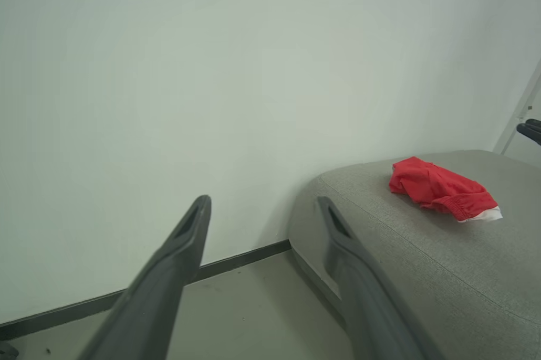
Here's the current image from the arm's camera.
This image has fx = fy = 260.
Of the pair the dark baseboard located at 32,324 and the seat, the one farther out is the dark baseboard.
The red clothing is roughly 8.4 cm across.
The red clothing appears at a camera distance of 48.5 cm.
